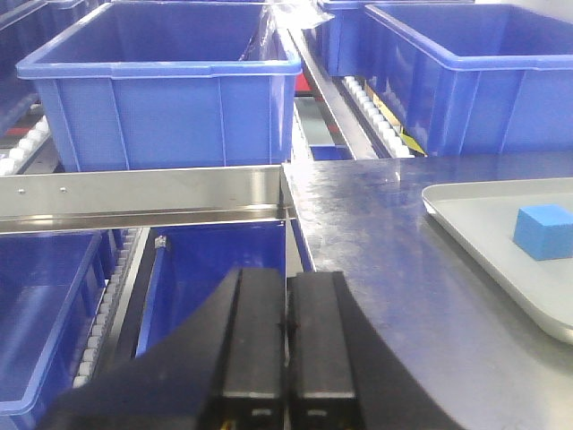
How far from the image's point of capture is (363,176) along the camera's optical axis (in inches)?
22.26

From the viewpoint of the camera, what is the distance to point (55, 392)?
31.75 inches

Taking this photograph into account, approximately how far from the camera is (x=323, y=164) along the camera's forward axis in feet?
1.973

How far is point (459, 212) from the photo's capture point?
463 mm

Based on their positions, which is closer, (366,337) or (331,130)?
(366,337)

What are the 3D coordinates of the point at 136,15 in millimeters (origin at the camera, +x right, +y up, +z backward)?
(-294, 373, -943)

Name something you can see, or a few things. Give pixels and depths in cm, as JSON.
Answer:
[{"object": "blue block", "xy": [543, 231], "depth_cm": 36.6}, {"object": "tray", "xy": [474, 224], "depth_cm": 44.0}]

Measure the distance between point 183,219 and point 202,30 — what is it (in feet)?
1.625

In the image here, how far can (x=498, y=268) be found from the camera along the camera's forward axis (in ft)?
1.153

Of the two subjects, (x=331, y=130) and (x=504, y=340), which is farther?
(x=331, y=130)

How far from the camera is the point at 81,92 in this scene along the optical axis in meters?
0.562

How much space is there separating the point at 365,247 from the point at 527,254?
0.137 metres

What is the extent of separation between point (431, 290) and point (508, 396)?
9.9cm

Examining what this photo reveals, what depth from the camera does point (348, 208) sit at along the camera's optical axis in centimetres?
48.3

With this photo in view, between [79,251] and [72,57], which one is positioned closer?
[72,57]

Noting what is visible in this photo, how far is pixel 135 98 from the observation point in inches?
22.47

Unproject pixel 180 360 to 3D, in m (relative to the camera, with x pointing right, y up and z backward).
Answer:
(-0.017, -0.029, -0.078)

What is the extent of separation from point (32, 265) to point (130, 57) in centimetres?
60.2
